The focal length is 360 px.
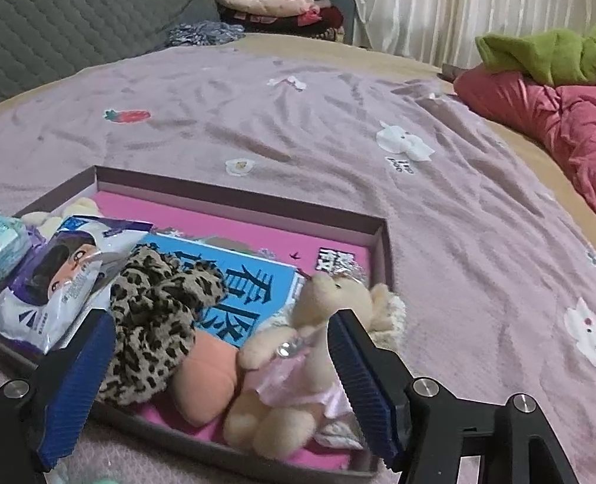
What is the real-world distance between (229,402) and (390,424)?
0.114 m

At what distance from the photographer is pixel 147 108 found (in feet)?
1.718

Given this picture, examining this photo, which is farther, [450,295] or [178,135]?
[178,135]

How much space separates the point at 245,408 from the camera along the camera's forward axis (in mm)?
153

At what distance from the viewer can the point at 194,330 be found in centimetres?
15.7

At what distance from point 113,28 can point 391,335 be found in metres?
1.132

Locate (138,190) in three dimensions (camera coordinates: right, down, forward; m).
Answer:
(-0.160, -0.052, 0.339)

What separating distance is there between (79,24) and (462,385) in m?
1.080

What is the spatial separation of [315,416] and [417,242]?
23.4 centimetres

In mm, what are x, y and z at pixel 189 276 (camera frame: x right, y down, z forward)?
(-54, 18, 175)

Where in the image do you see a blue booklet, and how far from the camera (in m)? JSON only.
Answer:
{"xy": [249, 287], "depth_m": 0.265}

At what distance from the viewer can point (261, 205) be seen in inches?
12.96

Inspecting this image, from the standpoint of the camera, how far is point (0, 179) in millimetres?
310

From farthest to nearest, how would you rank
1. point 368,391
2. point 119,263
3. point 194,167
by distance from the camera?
point 194,167 > point 119,263 > point 368,391

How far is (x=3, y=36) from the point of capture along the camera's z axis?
492 mm

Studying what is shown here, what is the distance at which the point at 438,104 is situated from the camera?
667 millimetres

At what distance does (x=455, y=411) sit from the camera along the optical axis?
73mm

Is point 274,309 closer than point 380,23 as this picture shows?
Yes

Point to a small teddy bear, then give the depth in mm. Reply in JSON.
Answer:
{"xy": [314, 345], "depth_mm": 160}
